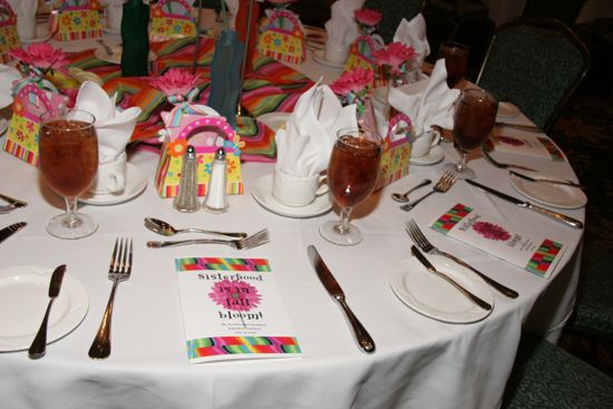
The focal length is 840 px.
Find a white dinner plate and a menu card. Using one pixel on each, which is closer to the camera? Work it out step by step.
White dinner plate: at (439, 290), depth ≈ 118.9 cm
Menu card: at (502, 237), depth ≈ 135.7 cm
Comparison: 118.9 < 135.7
Answer: white dinner plate
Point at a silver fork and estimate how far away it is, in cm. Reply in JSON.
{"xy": [231, 243], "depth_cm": 122.7}
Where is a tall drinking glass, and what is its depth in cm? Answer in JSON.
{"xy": [69, 166], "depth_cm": 114.3}
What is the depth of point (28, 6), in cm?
182.6
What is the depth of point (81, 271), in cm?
112.8
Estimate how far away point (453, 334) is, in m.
1.122
